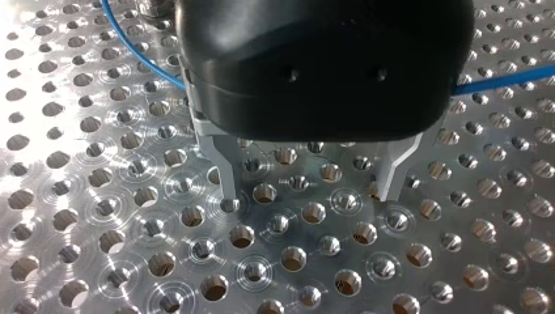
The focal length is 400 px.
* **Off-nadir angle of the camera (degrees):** 36
